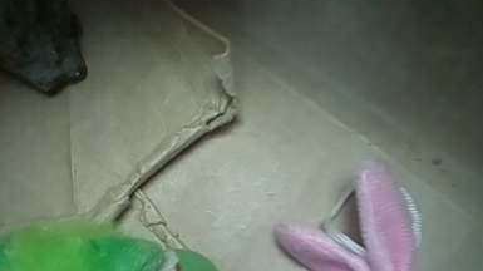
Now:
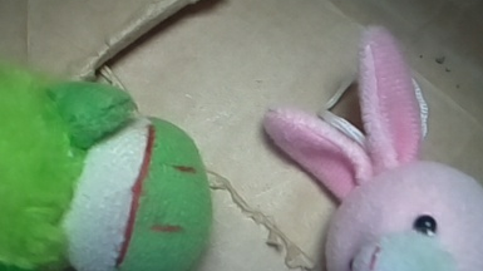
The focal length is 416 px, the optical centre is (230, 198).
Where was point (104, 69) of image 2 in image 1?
[137, 192]
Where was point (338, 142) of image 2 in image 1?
[341, 254]
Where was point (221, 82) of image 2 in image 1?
[238, 197]
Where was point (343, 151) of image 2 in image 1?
[346, 262]
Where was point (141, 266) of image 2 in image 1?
out of view
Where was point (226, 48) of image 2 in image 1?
[241, 165]
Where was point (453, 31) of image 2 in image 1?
[447, 137]
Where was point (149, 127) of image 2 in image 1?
[177, 267]
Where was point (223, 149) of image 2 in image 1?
[242, 258]
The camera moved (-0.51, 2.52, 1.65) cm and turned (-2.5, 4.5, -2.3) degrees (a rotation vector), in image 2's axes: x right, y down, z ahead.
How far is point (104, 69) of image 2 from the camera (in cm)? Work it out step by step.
Same point in image 1: (137, 192)
Lens distortion: small
Without the rotation = (137, 192) rotated by (2.5, -4.5, 2.3) degrees = (103, 169)
Disparity in y = 169 - 69 = 100 px
Pixels from centre = 169 - 198 = -29 px
Depth = (focal length * move down - pixels from centre * move ahead) / disparity = (416 * 2.52 - (-29) * 1.65) / 100 = (1048.32 - (-47.85)) / 100 = 1096.17 / 100 = 11.0 cm
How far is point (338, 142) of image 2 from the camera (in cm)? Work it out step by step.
Same point in image 1: (341, 254)
Lens distortion: small
Without the rotation = (341, 254) rotated by (2.5, -4.5, 2.3) degrees = (304, 238)
Disparity in y = 238 - 142 = 96 px
Pixels from centre = 238 - 198 = 40 px
Depth = (focal length * move down - pixels from centre * move ahead) / disparity = (416 * 2.52 - 40 * 1.65) / 96 = (1048.32 - 66) / 96 = 982.32 / 96 = 10.2 cm
